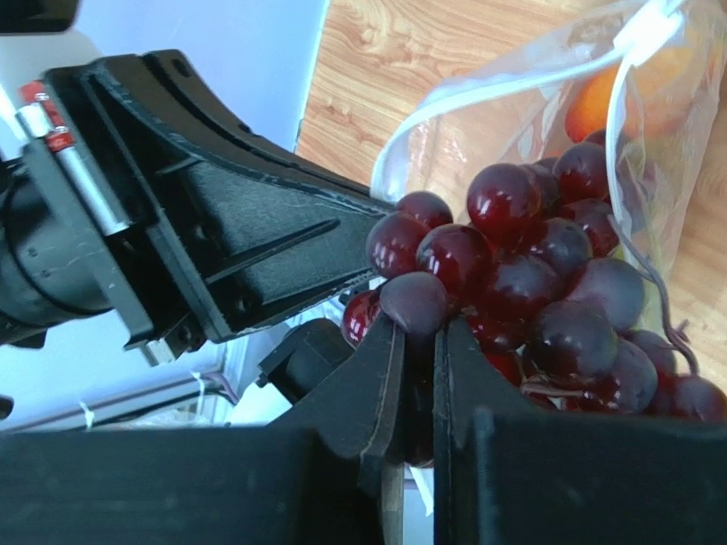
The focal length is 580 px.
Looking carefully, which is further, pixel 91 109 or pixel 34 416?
pixel 34 416

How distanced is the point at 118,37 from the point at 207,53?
82 millimetres

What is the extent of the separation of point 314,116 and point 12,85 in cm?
44.7

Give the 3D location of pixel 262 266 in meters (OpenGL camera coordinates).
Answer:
(-0.035, 0.002, -0.207)

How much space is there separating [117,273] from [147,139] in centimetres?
4.4

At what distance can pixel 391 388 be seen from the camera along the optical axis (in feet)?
0.313

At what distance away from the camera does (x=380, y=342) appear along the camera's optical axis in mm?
119

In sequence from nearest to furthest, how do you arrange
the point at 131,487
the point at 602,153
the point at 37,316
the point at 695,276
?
the point at 131,487
the point at 602,153
the point at 37,316
the point at 695,276

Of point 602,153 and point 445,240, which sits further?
point 602,153

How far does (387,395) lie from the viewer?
0.301ft

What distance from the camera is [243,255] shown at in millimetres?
203

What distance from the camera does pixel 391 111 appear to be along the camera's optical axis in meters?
0.524

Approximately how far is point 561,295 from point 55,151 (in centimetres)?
15.3

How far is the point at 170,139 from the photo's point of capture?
0.182 m

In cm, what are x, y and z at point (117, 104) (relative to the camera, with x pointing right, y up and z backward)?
(-7.5, 5.2, -18.4)

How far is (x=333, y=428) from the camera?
7.8 cm

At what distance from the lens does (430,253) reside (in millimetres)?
146

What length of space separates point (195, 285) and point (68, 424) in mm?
665

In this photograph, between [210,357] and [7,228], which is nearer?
[7,228]

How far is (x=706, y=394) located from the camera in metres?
0.133

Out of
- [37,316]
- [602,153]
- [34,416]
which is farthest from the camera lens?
[34,416]

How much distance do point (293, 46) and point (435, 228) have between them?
20.92 inches

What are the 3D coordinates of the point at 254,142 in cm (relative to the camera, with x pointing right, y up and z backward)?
(-3.7, 4.5, -20.4)
